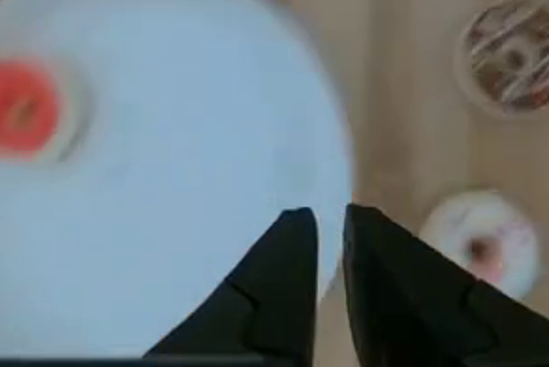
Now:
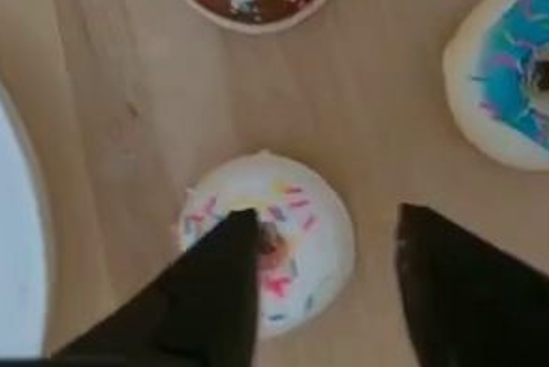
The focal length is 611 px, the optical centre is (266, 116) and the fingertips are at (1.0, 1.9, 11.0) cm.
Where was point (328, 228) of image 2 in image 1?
[532, 246]
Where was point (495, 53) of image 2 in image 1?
out of view
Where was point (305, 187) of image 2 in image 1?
[519, 218]
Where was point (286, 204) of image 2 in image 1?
[508, 226]
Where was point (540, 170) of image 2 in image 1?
out of view
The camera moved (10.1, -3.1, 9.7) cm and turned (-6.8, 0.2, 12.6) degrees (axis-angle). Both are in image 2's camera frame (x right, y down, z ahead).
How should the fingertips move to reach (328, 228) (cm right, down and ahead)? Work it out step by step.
Same point in image 1: (532, 246)
Lens distortion: small
With the camera's turn undone = (532, 246) rotated by (6.8, -0.2, -12.6) degrees = (540, 113)
Parallax in x = 540 - 328 = 212 px
Pixels from centre = 540 - 266 = 274 px
Depth = (focal length * move right - pixels from centre * move ahead) / parallax = (611 * 10.1 - 274 * 9.7) / 212 = (6171.1 - 2657.8) / 212 = 3513.3 / 212 = 16.6 cm
Right of the camera = (x - centre x) * depth / focal length = (328 - 266) * 16.6 / 611 = 1.7 cm
Down from the camera = (y - centre y) * depth / focal length = (228 - 116) * 16.6 / 611 = 3.0 cm
From the fingertips = (right, down, depth) - fingertips = (1.7, 3.0, 16.6) - (1.0, 1.9, 11.0) = (0.7, 1.1, 5.6) cm
If I closed now, would that point be between the fingertips? no
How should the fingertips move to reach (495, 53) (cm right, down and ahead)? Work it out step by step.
Same point in image 1: out of view, so can't triangulate
Depth ≈ 15.2 cm
Right of the camera = (x - centre x) * depth / focal length = (495 - 266) * 15.2 / 611 = 5.7 cm
Down from the camera = (y - centre y) * depth / focal length = (53 - 116) * 15.2 / 611 = -1.6 cm
From the fingertips = (right, down, depth) - fingertips = (5.7, -1.6, 15.2) - (1.0, 1.9, 11.0) = (4.7, -3.5, 4.2) cm
If I closed now, would that point be between the fingertips? no
